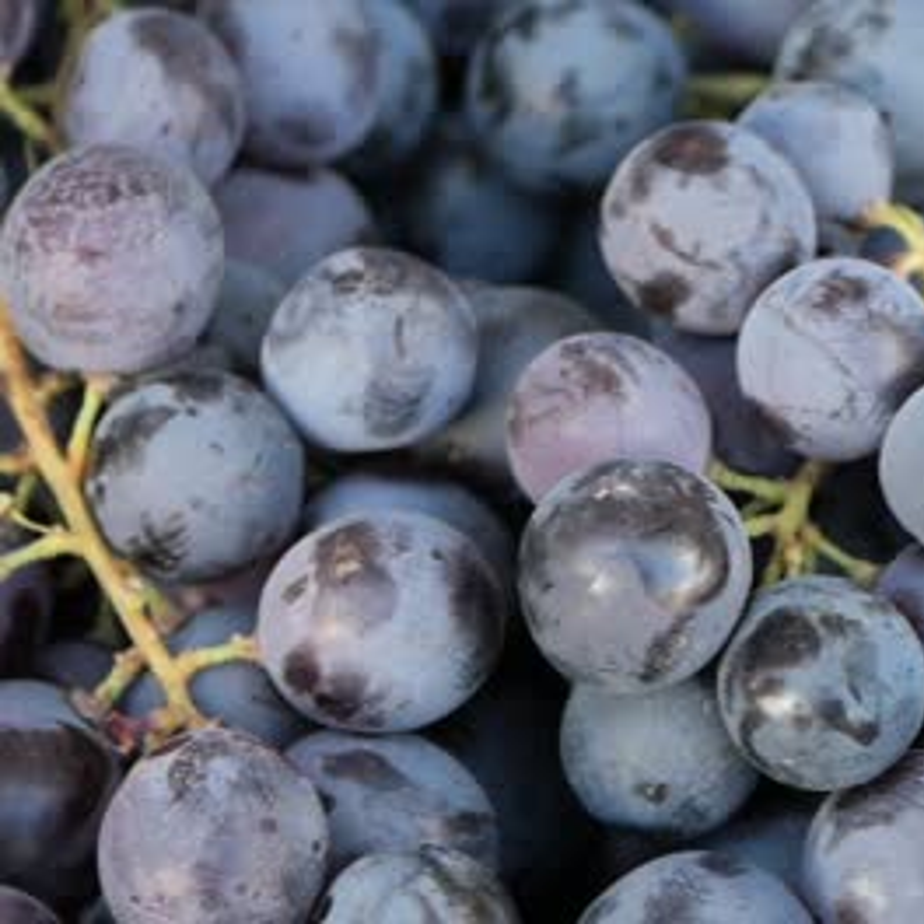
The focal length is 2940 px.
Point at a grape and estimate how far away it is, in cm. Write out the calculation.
Pixel: (379, 621)
Edges: (260, 642), (502, 600)
Apparent size = sqrt((502 - 260)^2 + (642 - 600)^2) = 246 px
Actual size: about 1.7 cm
Distance from the camera = focal length * actual size / apparent size = 2940 * 1.7 / 246 = 20.3 cm
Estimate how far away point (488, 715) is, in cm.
21.2
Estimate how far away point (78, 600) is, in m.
0.23
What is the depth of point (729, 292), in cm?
21.2
